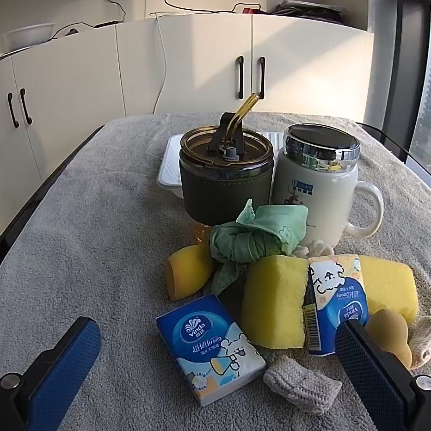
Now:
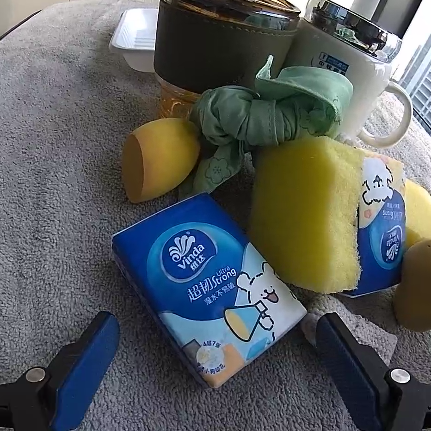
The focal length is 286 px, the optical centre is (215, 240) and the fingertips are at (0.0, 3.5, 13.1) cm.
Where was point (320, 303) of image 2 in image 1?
[284, 360]
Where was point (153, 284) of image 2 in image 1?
[175, 344]
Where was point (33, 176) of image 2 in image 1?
[110, 280]
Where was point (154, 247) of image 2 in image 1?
[177, 325]
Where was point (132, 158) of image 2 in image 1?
[170, 273]
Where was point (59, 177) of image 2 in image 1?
[127, 282]
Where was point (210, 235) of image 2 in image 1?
[209, 318]
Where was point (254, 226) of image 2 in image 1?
[243, 311]
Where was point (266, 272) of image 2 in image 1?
[240, 339]
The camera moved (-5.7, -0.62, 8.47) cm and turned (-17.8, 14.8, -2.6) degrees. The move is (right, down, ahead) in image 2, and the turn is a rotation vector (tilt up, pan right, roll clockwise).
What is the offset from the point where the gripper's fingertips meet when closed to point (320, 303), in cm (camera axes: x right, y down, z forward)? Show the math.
In image 1: (284, 360)
Lens distortion: large, but it has little effect on this depth
Corrected for the turn = (284, 360) rotated by (17.8, -14.8, 2.6) degrees = (203, 264)
Parallax in x = 203 − 320 = -117 px
Pixels from centre = 203 − 215 = -12 px
Depth = (focal length × move right − pixels from centre × move ahead) / parallax = (286 × (-5.7) − (-12) × 8.47) / (-117) = (-1630.2 − (-101.64)) / (-117) = -1528.56 / (-117) = 13.1 cm
Right of the camera ≈ 5.1 cm
Down from the camera ≈ 3.1 cm
Offset = (right, down, depth) − fingertips = (5.1, 3.1, 13.1) − (0.0, 3.5, 13.1) = (5.1, -0.4, 0.0) cm
Between the fingers? no
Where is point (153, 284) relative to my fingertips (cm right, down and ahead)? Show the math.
In image 1: (175, 344)
Lens distortion: small
Corrected for the turn = (175, 344) rotated by (17.8, -14.8, 2.6) degrees = (97, 251)
Parallax in x = 97 − 153 = -56 px
Pixels from centre = 97 − 215 = -118 px
Depth = (focal length × move right − pixels from centre × move ahead) / parallax = (286 × (-5.7) − (-118) × 8.47) / (-56) = (-1630.2 − (-999.46)) / (-56) = -630.74 / (-56) = 11.3 cm
Right of the camera = (x − centre x) × depth / focal length = (153 − 215) × 11.3 / 286 = -2.4 cm
Down from the camera = (y − centre y) × depth / focal length = (284 − 240) × 11.3 / 286 = 1.7 cm
Offset = (right, down, depth) − fingertips = (-2.4, 1.7, 11.3) − (0.0, 3.5, 13.1) = (-2.4, -1.8, -1.8) cm
Between the fingers? no
